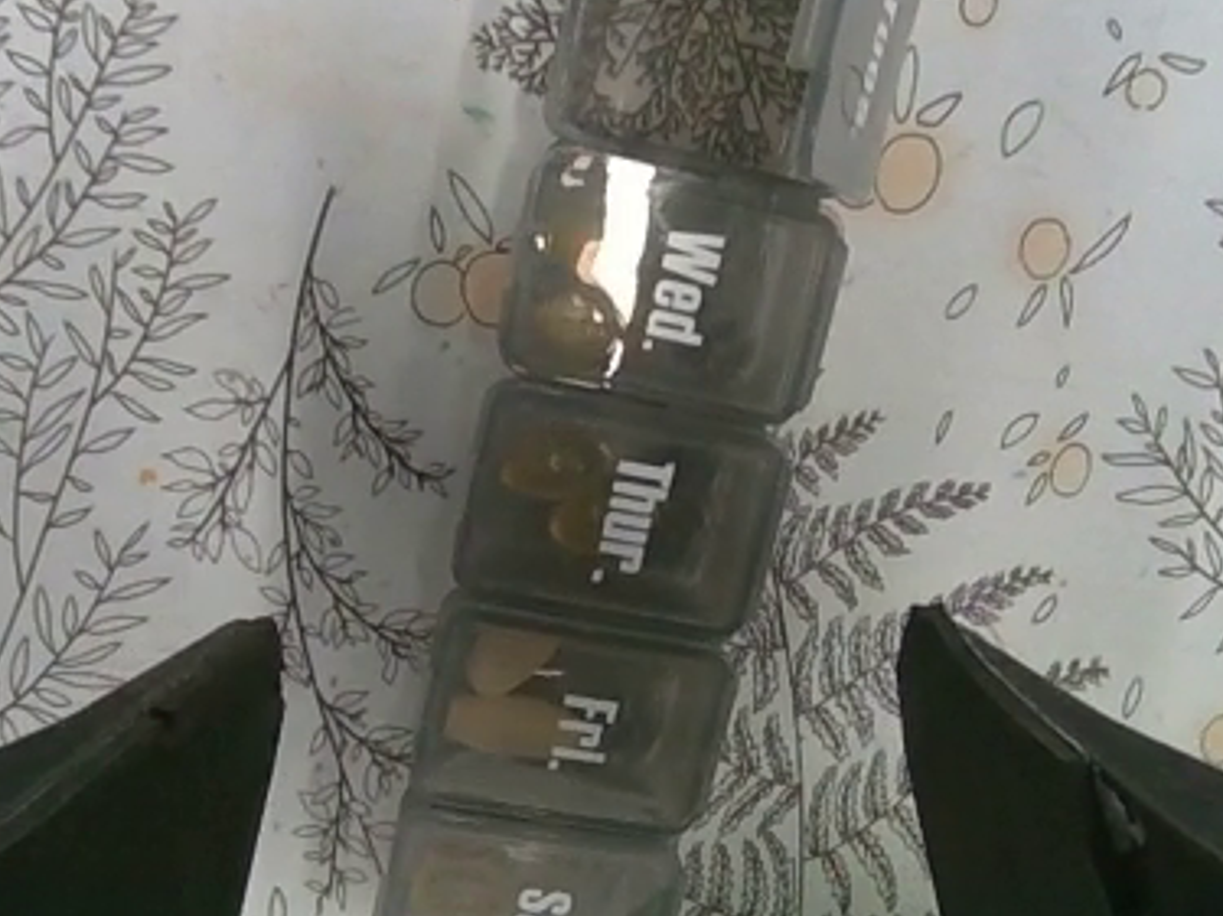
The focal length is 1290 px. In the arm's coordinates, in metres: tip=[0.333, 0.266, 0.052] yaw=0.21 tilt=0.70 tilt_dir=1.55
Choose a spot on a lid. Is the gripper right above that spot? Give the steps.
Lid: pixel (503, 914)
Going straight down, the gripper lands at: (572, 613)
Error right in the image ≈ -0.009 m
Error up in the image ≈ -0.041 m
Image right, in the arm's axes = (cos(yaw), sin(yaw)) = (cos(0.21), sin(0.21)) = (0.978, 0.208)
Image up, in the arm's axes = (-sin(yaw), cos(yaw)) = (-0.208, 0.978)
Move = error right × image right + error up × image up = -0.009 × (0.978, 0.208) + (-0.041) × (-0.208, 0.978) = (0.000, -0.042) m
Target = tip + move = (0.333, 0.266) + (0.000, -0.042) = (0.333, 0.224) m
Length of the move = √(0.000² + (-0.042)²) = 0.042 m
Lined up (within 0.02 m)? 0.042 ≥ 0.02, so no
